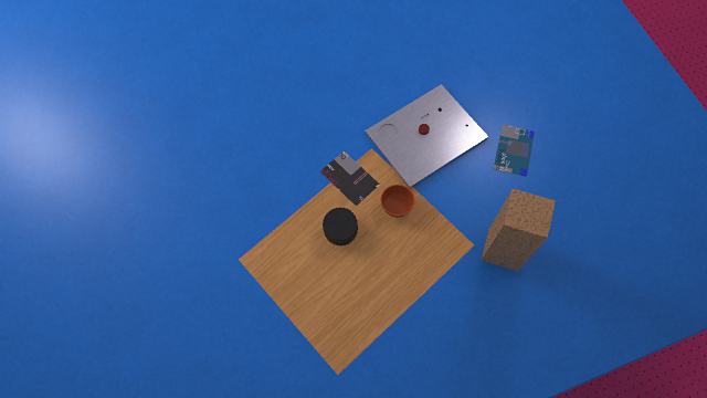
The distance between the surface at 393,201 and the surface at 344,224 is 0.094 meters.
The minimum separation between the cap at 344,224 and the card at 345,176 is 0.020 meters.
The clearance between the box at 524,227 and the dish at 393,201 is 0.121 meters.
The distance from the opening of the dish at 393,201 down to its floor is 0.020 meters.
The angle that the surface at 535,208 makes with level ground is 0°.
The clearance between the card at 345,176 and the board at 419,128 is 0.035 meters.
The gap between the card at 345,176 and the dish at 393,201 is 0.023 meters.
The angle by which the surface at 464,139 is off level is 0°.
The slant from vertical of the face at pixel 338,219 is 90°.
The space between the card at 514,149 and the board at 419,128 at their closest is 0.019 meters.
